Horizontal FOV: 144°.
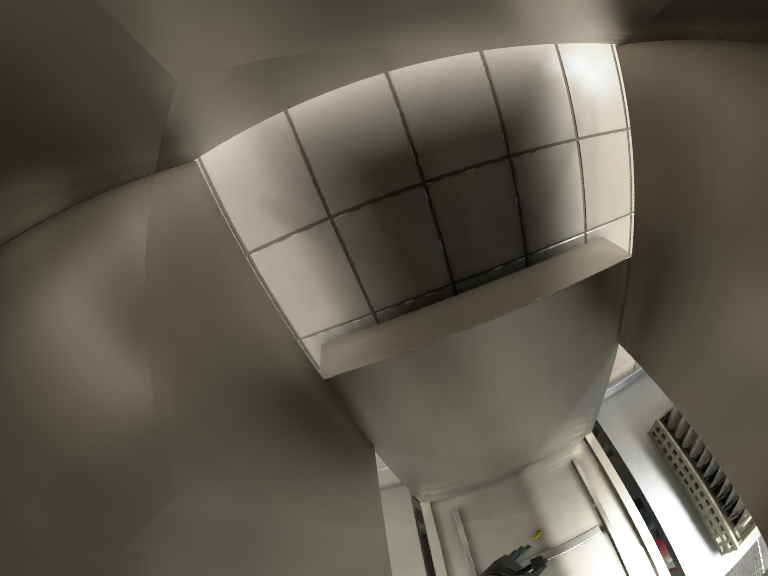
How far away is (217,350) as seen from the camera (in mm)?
222

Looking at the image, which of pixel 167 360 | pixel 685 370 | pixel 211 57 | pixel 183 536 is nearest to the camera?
pixel 211 57

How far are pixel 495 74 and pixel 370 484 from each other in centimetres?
66.0

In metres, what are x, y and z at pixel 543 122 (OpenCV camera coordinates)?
(0.248, -0.257, 0.381)

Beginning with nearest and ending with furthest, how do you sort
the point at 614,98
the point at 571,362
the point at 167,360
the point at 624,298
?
the point at 167,360
the point at 614,98
the point at 624,298
the point at 571,362

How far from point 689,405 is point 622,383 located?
0.54m

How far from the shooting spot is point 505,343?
458mm

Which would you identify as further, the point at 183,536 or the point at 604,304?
the point at 604,304

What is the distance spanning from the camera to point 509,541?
58.3 centimetres

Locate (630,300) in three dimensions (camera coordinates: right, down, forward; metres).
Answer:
(0.462, 0.023, 0.440)

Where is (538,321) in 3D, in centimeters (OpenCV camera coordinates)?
(24.9, 5.4, 44.6)

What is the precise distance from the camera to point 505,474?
2.454 ft

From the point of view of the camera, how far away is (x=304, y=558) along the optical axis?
0.614 ft

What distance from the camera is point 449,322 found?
45.8cm

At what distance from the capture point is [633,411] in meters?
0.69

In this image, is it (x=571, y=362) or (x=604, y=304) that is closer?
(x=604, y=304)

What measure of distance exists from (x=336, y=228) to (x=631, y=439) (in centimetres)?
99.8

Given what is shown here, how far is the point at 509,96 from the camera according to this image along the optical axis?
35.9cm

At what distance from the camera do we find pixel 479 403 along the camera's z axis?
52.9 cm

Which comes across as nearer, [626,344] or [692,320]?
[692,320]

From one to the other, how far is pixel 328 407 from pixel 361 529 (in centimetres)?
18.4

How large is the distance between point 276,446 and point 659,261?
1.872 feet

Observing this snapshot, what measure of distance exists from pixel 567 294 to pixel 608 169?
0.848 feet
